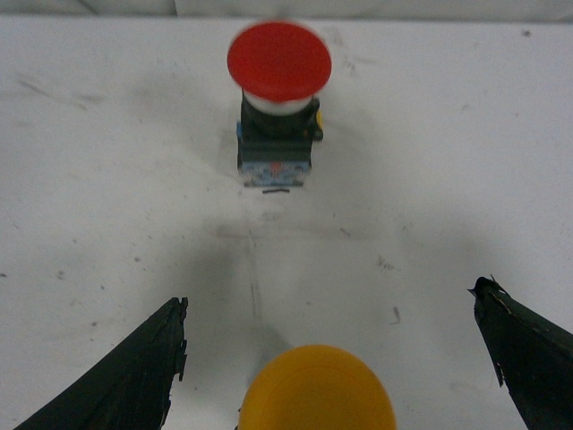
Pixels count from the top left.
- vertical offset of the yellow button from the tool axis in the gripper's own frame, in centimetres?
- 0.9 cm down
